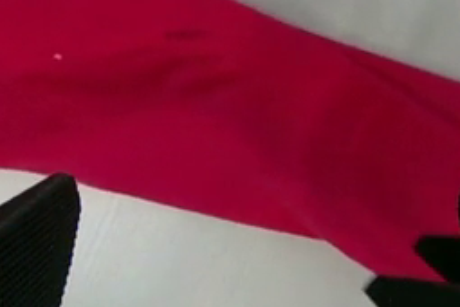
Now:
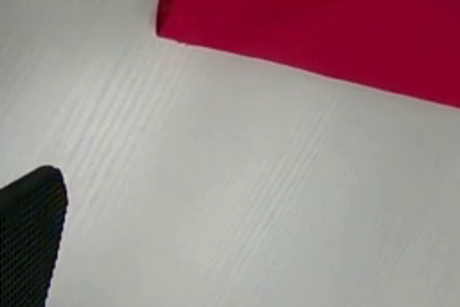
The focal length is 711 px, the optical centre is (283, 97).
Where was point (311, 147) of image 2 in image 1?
[89, 265]
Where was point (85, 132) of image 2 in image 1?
out of view
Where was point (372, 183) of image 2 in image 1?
[167, 284]
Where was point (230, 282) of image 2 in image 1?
out of view
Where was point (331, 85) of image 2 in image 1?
[102, 197]
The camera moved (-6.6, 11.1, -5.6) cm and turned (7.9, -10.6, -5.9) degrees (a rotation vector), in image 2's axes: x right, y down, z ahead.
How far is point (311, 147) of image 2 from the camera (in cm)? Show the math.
Same point in image 1: (89, 265)
Lens distortion: small
With the camera's turn undone = (89, 265) rotated by (-7.9, 10.6, 5.9) degrees = (199, 350)
Disparity in y = 350 - 147 = 203 px
Pixels from centre = 350 - 97 = 253 px
Depth = (focal length × move down - pixels from centre × move ahead) / disparity = (711 × 11.1 - 253 × (-5.6)) / 203 = (7892.1 - (-1416.8)) / 203 = 9308.9 / 203 = 45.9 cm
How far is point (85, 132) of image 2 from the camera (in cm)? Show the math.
Same point in image 1: out of view, so can't triangulate
Depth by eye ≈ 41.2 cm
